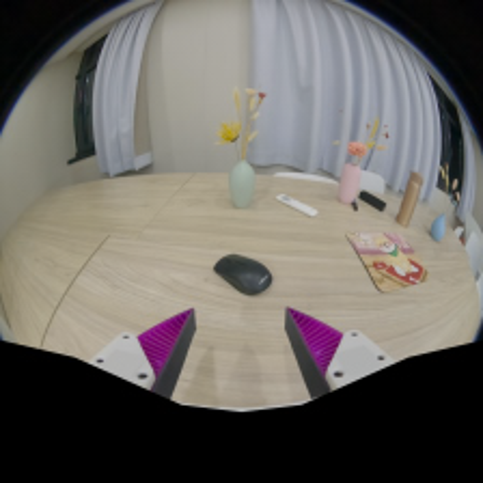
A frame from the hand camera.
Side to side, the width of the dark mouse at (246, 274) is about 52 mm.
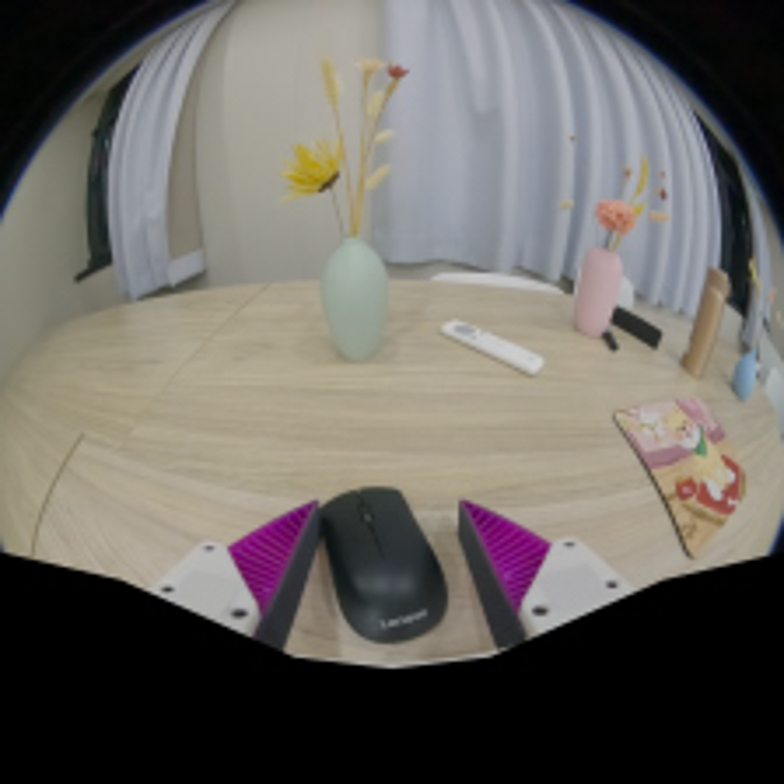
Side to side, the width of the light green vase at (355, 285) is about 64 mm.
